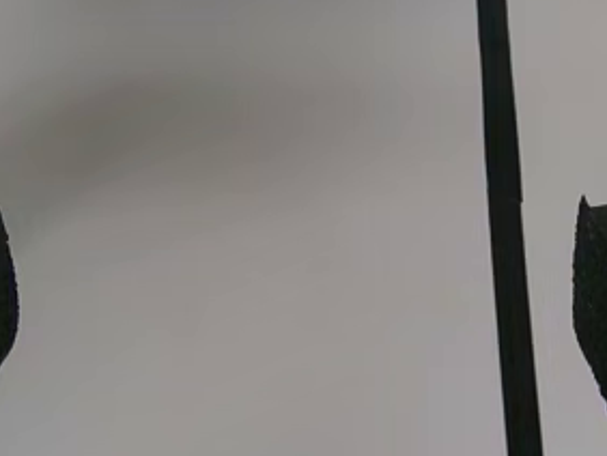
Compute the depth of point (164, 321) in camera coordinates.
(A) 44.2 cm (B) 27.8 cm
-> (A) 44.2 cm
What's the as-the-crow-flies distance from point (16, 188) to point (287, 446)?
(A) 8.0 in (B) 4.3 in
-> (A) 8.0 in
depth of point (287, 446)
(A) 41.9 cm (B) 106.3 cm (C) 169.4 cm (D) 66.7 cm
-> (A) 41.9 cm
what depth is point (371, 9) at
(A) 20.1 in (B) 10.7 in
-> (A) 20.1 in
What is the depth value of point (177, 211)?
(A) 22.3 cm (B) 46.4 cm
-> (B) 46.4 cm
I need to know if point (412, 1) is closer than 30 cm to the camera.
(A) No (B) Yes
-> (A) No
